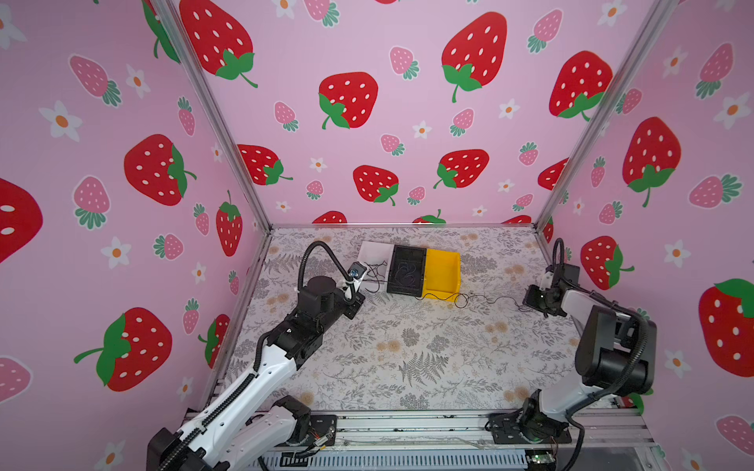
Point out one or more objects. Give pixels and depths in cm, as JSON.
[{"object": "black cable in bin", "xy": [403, 275], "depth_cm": 106.3}, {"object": "black plastic bin", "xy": [407, 264], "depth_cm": 106.7}, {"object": "yellow plastic bin", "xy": [442, 282], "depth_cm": 104.4}]
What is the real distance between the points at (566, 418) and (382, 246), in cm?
71.5
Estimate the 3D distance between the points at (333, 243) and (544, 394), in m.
0.869
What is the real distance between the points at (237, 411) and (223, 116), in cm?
87.0
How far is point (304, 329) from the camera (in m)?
0.583
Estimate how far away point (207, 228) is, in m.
0.871
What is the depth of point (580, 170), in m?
1.023
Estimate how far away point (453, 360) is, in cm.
87.5
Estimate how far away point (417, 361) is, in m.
0.871
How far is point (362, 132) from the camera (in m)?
0.958
